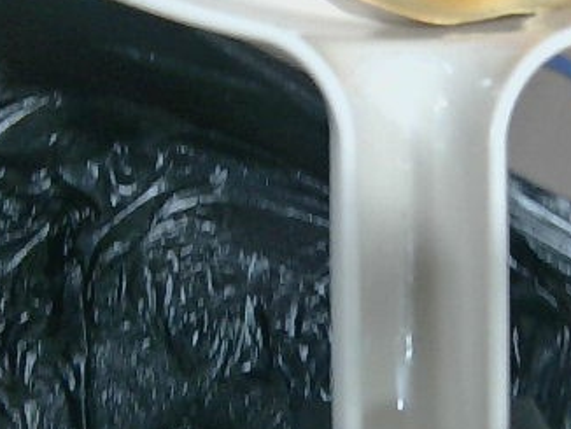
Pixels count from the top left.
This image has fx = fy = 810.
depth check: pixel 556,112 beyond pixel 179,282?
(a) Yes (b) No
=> (a)
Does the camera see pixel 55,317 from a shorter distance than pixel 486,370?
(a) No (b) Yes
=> (a)
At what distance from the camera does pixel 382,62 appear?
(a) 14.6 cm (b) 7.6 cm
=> (a)
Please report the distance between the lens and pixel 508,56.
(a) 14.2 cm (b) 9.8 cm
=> (a)
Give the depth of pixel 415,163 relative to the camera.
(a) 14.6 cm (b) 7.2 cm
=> (a)
